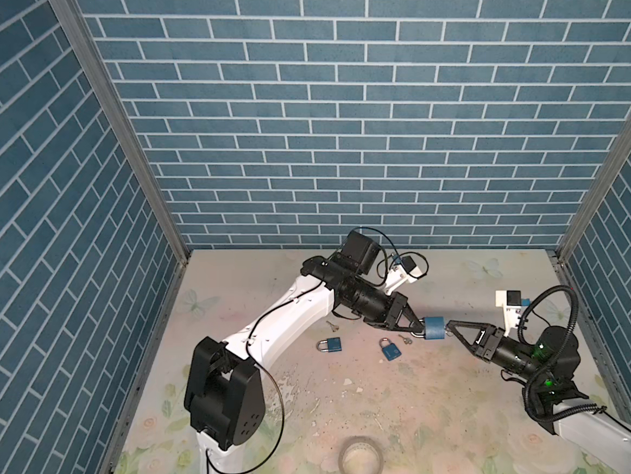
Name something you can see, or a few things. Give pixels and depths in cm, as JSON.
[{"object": "blue padlock", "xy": [391, 351], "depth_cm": 100.1}, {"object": "clear tape roll", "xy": [361, 460], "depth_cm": 84.8}]
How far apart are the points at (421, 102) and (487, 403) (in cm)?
70.9
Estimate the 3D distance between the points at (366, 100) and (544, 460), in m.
0.882
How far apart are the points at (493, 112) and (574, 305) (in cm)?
54.0
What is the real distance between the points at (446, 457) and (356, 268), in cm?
46.9
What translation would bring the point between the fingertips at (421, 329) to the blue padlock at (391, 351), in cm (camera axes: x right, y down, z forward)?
-4.0, 7.8, 21.6
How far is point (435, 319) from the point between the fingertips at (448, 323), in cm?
2.9
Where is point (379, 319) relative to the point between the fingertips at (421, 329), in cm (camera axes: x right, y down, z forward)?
-8.4, -2.5, -5.7
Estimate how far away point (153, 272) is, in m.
1.120
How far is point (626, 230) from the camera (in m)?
0.996
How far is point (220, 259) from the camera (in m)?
1.237
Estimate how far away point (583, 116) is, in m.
0.945
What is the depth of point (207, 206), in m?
1.142
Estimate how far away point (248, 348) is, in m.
0.516
